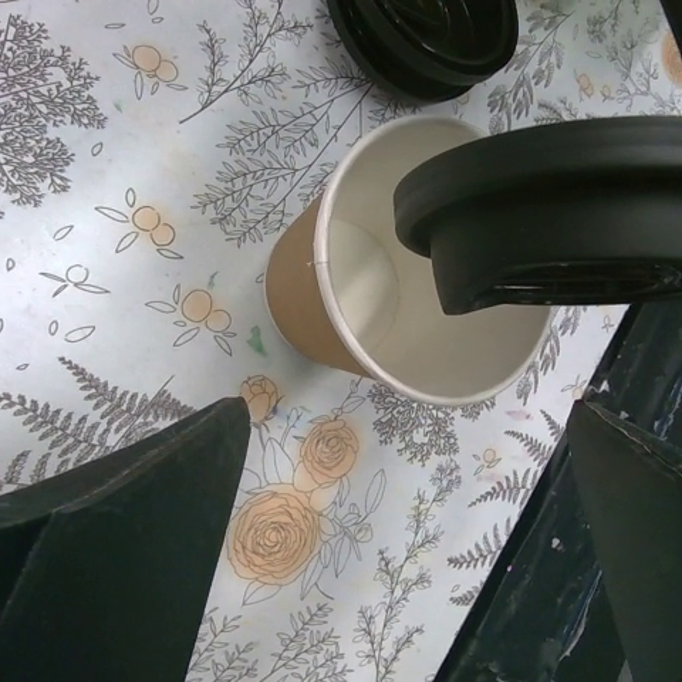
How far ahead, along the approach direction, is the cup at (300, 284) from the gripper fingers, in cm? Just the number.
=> 4.0
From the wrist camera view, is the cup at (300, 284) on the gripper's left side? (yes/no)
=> yes
